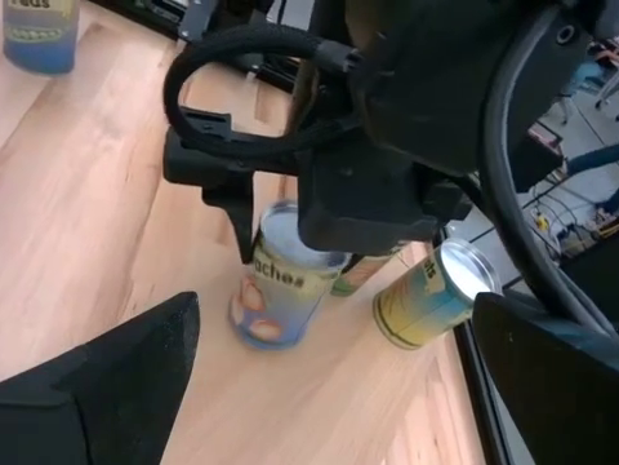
Give me the range from the camera to the spot at pixel (x=80, y=247).
(a) 35 cm
(b) 16 cm
Answer: (a) 35 cm
Does the spot at pixel (x=526, y=146) appear deeper in the image than the spot at pixel (x=151, y=103)?
(a) No
(b) Yes
Answer: (b) Yes
I'd like the distance from the camera to the spot at pixel (x=479, y=27).
(a) 7 cm
(b) 11 cm
Answer: (b) 11 cm
